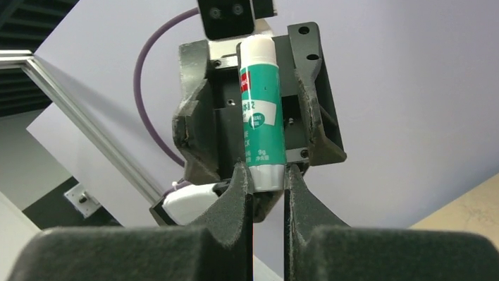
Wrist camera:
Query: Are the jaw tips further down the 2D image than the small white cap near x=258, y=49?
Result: yes
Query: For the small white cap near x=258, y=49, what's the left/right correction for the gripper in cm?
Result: 0.6 centimetres left
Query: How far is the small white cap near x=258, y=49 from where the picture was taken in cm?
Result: 15.3 centimetres
